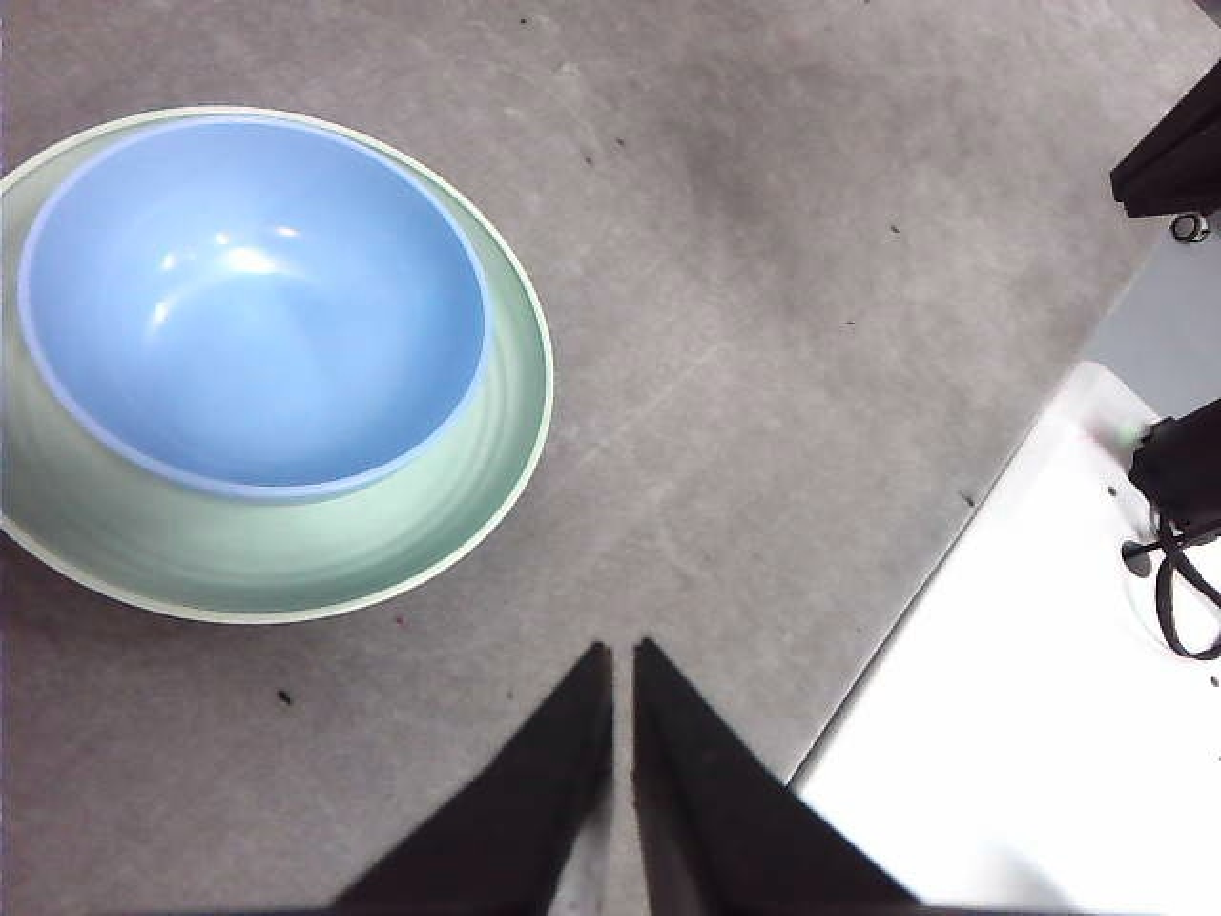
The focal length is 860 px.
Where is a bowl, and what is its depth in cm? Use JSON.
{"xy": [250, 294], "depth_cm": 29.7}
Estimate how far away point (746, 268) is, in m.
0.44
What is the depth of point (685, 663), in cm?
34.1
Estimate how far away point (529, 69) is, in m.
0.43
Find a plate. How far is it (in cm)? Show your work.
Location: (289, 554)
Edges: (276, 111), (276, 623)
Size in the image = 623 - 111 = 512 px
True size: about 15.9 cm
Distance = focal length * true size / size in the image = 860 * 15.9 / 512 = 26.7 cm
